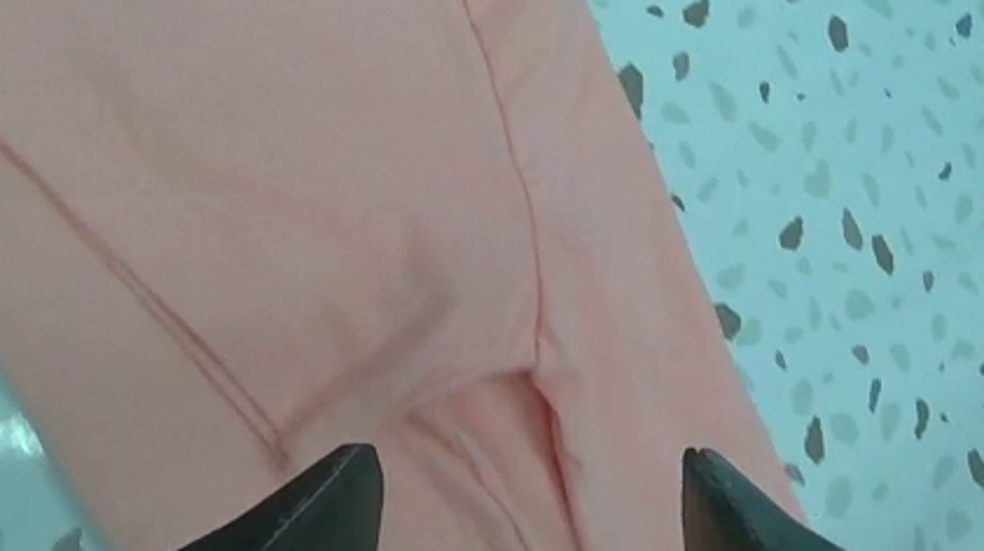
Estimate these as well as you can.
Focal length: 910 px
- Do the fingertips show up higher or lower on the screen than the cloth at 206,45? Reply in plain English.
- The fingertips are lower in the picture.
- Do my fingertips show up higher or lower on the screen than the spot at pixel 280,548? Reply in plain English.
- The fingertips are higher in the shot.
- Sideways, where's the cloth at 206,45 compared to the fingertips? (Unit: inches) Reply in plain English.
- To line the gripper up with the cloth at 206,45, it needs to move 4.3 inches left.
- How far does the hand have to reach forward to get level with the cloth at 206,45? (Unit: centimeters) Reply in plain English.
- To be level with the cloth at 206,45, the gripper must still advance 17.6 centimeters.
